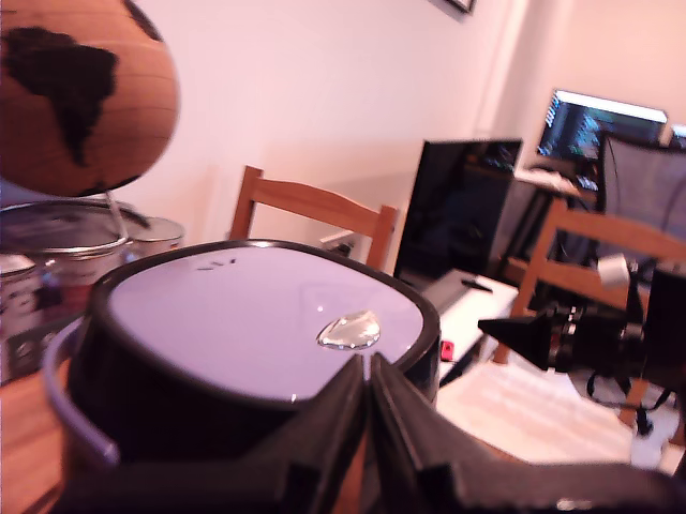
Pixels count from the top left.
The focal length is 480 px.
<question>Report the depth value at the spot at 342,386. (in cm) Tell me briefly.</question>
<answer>10.9cm, roughly.</answer>
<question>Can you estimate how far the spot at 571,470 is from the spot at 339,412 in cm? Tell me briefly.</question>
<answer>About 5.0cm, straight-line.</answer>
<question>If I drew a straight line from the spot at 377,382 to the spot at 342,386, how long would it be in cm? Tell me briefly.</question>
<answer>About 0.9cm apart.</answer>
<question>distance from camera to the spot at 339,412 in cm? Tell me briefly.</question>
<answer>9.7cm or so.</answer>
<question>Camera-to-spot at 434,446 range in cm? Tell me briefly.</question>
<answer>8.3cm or so.</answer>
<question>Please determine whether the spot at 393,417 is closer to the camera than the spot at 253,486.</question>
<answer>no</answer>
